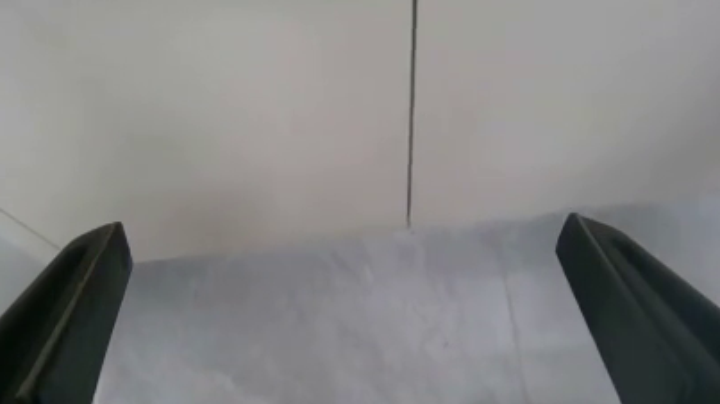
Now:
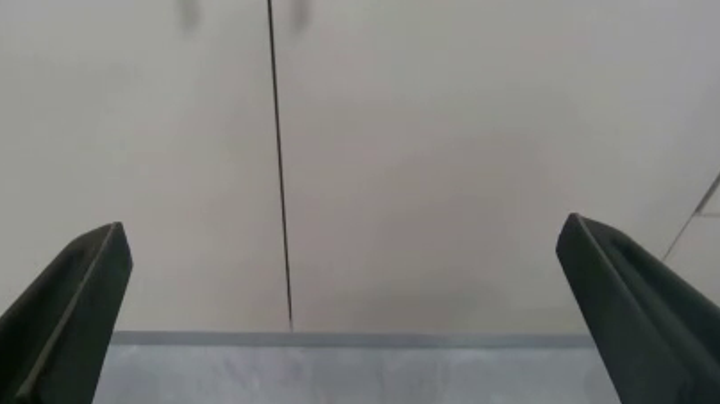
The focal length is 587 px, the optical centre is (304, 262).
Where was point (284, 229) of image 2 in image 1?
[413, 148]
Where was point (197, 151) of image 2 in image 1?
[315, 91]
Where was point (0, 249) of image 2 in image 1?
[97, 207]
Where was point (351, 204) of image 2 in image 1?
[496, 115]
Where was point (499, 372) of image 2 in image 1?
hidden
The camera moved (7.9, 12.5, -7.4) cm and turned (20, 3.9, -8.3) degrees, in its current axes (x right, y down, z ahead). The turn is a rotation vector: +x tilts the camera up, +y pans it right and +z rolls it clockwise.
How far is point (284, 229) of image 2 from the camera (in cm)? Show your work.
Same point in image 1: (413, 148)
Lens distortion: small
With the camera's turn undone = (413, 148) rotated by (-20, -3.9, 8.3) degrees = (372, 368)
Parallax in y = 368 − 229 = 139 px
Pixels from centre = 368 − 262 = 106 px
Depth = (focal length × move down − pixels from centre × move ahead) ÷ parallax = (587 × 12.5 − 106 × (-7.4)) ÷ 139 = (7337.5 − (-784.4)) ÷ 139 = 8121.9 ÷ 139 = 58.4 cm
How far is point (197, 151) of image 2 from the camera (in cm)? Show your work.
Same point in image 1: (315, 91)
Lens distortion: small
With the camera's turn undone = (315, 91) rotated by (-20, -3.9, 8.3) degrees = (284, 300)
Parallax in y = 300 − 151 = 149 px
Pixels from centre = 300 − 262 = 38 px
Depth = (focal length × move down − pixels from centre × move ahead) ÷ parallax = (587 × 12.5 − 38 × (-7.4)) ÷ 149 = (7337.5 − (-281.2)) ÷ 149 = 7618.7 ÷ 149 = 51.1 cm
